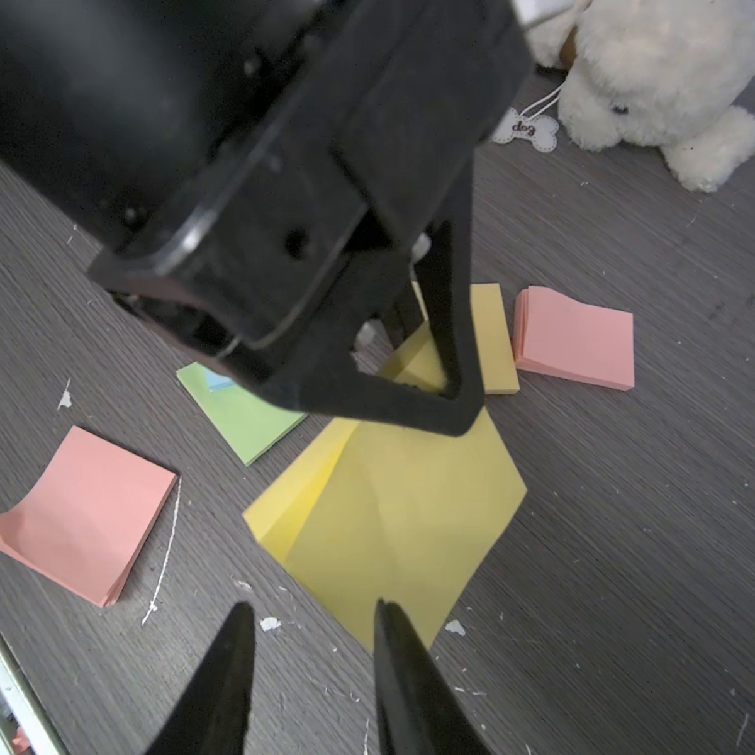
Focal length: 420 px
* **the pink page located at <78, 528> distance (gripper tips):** 21.3 centimetres
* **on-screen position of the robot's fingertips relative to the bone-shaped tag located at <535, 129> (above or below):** below
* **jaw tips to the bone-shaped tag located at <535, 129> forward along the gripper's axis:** 33.5 centimetres
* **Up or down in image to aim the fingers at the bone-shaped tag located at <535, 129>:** up
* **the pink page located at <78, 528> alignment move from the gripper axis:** 14.5 centimetres left / 9.6 centimetres down
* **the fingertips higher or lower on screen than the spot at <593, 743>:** higher
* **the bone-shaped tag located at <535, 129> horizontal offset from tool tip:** 17.2 centimetres right
